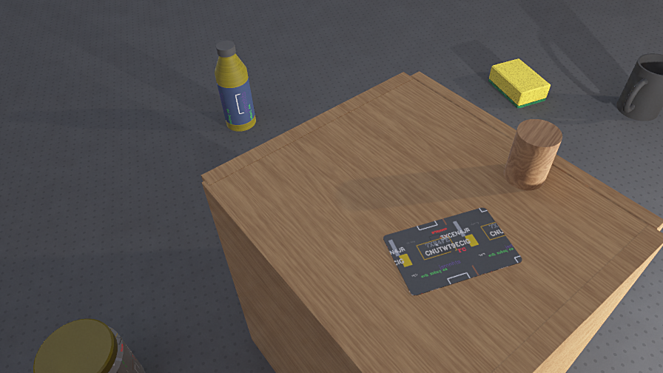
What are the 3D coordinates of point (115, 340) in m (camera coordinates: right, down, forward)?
(-0.226, 0.161, 0.517)

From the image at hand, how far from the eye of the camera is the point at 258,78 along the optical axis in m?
1.011

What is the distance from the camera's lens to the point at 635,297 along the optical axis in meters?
0.645

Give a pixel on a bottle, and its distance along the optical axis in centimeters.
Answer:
(234,88), 83.1 centimeters

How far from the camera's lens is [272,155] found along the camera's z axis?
1.423 feet

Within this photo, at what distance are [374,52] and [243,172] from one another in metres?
0.719

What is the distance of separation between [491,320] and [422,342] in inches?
1.92

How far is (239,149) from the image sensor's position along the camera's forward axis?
866 mm

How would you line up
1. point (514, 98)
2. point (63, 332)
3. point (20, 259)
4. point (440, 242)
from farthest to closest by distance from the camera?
point (514, 98), point (20, 259), point (63, 332), point (440, 242)

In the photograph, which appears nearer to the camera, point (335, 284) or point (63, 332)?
point (335, 284)

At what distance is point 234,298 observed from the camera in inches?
26.09

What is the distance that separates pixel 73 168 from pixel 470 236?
0.728 m

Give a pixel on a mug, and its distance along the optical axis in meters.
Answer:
[644,89], 0.847 meters

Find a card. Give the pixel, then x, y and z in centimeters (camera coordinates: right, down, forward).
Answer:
(450, 251), at (8.6, 4.7, 35.8)

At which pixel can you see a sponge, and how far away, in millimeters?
(519, 83), 912 millimeters

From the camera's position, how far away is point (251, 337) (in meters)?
0.612

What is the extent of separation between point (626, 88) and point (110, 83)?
0.989m

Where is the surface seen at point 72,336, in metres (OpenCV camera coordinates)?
(-0.269, 0.156, 0.515)

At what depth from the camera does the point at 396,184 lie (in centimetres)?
40.5

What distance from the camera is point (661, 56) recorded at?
2.826 feet

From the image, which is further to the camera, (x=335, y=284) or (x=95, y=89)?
(x=95, y=89)
